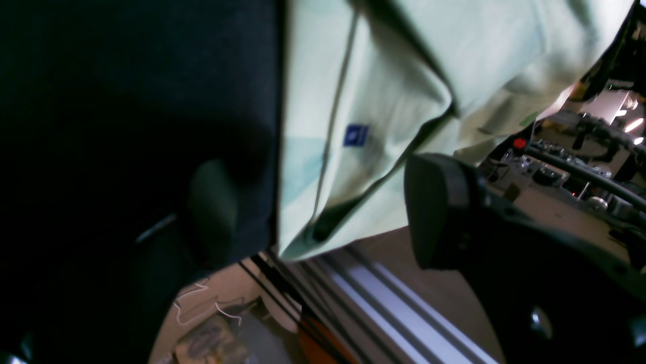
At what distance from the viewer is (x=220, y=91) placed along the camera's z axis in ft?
0.30

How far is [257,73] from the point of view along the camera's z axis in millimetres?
95
